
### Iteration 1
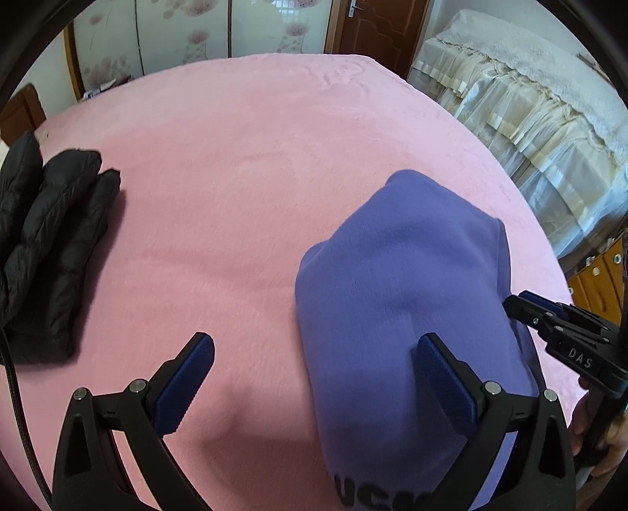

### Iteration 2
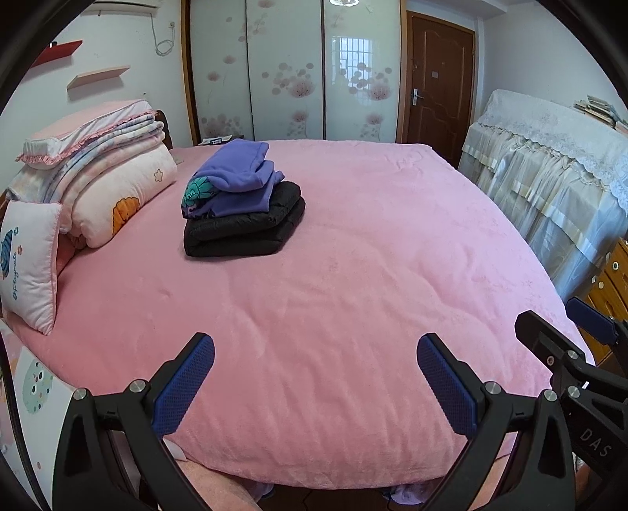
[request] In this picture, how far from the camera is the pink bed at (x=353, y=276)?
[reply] 49.5 cm
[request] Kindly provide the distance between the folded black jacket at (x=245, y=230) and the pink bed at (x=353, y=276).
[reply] 24.5 cm
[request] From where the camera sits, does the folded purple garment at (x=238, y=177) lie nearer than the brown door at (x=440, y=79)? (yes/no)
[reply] Yes
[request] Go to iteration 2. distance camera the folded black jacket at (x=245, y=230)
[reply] 50.0 cm
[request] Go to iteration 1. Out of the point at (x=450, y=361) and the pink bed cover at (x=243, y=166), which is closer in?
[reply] The point at (x=450, y=361)
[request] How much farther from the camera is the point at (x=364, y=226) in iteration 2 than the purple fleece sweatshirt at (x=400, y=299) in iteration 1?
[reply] 51.6 cm
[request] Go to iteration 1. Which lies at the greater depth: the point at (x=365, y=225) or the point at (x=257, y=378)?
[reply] The point at (x=257, y=378)
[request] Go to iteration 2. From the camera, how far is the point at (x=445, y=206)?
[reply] 73.4 cm
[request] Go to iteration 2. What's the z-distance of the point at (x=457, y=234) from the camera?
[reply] 60.4 cm
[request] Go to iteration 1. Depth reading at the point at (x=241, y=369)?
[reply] 18.1 cm
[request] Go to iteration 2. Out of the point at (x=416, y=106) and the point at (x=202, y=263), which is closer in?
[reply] The point at (x=202, y=263)
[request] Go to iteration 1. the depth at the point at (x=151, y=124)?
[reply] 42.6 cm
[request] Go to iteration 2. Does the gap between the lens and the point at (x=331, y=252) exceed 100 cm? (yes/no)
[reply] No
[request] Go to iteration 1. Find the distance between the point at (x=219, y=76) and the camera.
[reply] 64.5 cm
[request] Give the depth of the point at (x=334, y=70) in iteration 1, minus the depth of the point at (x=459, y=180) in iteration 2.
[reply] -22.9 cm
